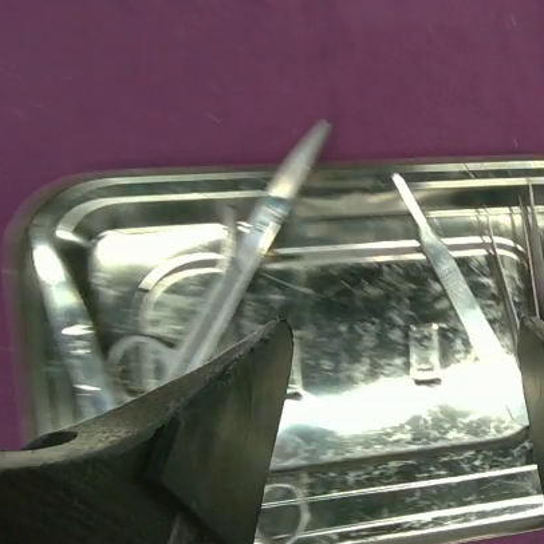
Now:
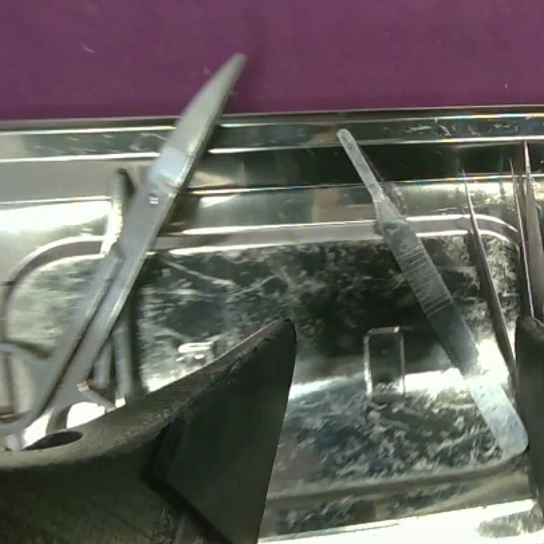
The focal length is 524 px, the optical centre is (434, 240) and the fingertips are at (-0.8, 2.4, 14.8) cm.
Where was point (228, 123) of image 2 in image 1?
[314, 171]
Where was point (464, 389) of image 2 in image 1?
[485, 372]
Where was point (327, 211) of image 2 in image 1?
[384, 235]
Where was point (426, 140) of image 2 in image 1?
[458, 182]
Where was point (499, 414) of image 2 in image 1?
[511, 394]
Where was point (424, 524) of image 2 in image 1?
[454, 484]
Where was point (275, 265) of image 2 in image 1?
[344, 277]
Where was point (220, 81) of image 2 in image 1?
[311, 140]
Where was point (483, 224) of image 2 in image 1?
[499, 245]
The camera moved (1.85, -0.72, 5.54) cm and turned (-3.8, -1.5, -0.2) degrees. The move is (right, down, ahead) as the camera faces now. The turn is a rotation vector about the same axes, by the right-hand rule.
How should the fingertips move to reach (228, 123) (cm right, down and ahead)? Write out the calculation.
Match in image 1: (314, 171)
Lens distortion: small
Without the rotation = (314, 171) rotated by (3.8, 1.5, 0.2) degrees = (327, 135)
Parallax in x = 327 − 228 = 99 px
Pixels from centre = 327 − 434 = -107 px
Depth = (focal length × move right − pixels from centre × move ahead) ÷ parallax = (524 × 1.85 − (-107) × 5.54) ÷ 99 = (969.4 − (-592.78)) ÷ 99 = 1562.18 ÷ 99 = 15.8 cm
Right of the camera = (x − centre x) × depth ÷ focal length = (228 − 434) × 15.8 ÷ 524 = -6.2 cm
Down from the camera = (y − centre y) × depth ÷ focal length = (123 − 240) × 15.8 ÷ 524 = -3.5 cm
Offset = (right, down, depth) − fingertips = (-6.2, -3.5, 15.8) − (-0.8, 2.4, 14.8) = (-5.4, -5.9, 1.0) cm
Would closing now pinch that exact spot? no
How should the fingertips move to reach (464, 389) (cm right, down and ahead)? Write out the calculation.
Match in image 1: (485, 372)
Lens distortion: small
Without the rotation = (485, 372) rotated by (3.8, 1.5, 0.2) degrees = (498, 336)
Parallax in y = 336 − 389 = -53 px
Pixels from centre = 336 − 240 = 96 px
Depth = (focal length × move down − pixels from centre × move ahead) ÷ parallax = (524 × (-0.72) − 96 × 5.54) ÷ (-53) = (-377.28 − 531.84) ÷ (-53) = -909.12 ÷ (-53) = 17.2 cm
Right of the camera = (x − centre x) × depth ÷ focal length = (464 − 434) × 17.2 ÷ 524 = 1.0 cm
Down from the camera = (y − centre y) × depth ÷ focal length = (389 − 240) × 17.2 ÷ 524 = 4.9 cm
Offset = (right, down, depth) − fingertips = (1.0, 4.9, 17.2) − (-0.8, 2.4, 14.8) = (1.8, 2.5, 2.4) cm
Would closing now pinch that exact spot? no
